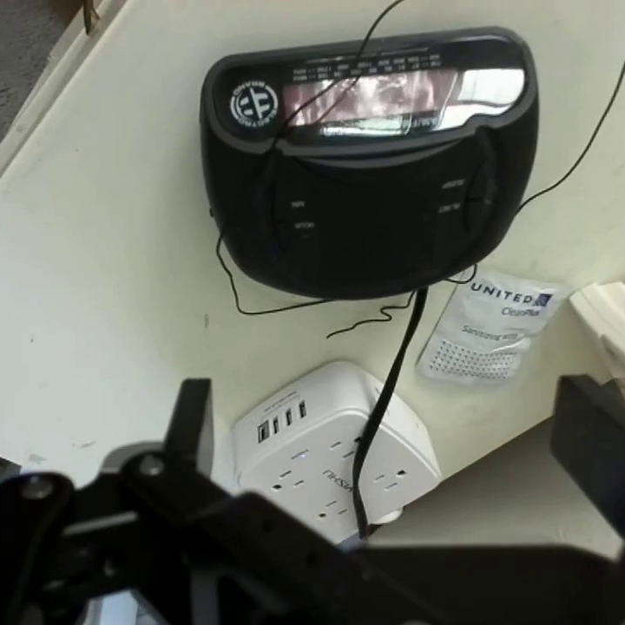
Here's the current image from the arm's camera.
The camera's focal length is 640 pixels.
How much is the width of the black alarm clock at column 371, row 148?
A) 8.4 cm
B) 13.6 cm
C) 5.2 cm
B)
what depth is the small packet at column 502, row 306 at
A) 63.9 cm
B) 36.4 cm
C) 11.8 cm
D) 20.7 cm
B)
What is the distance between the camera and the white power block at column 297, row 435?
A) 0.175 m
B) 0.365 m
B)
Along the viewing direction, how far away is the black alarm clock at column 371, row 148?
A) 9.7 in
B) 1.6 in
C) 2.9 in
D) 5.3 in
A)
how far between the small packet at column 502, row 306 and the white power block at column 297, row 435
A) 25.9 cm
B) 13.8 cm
B)
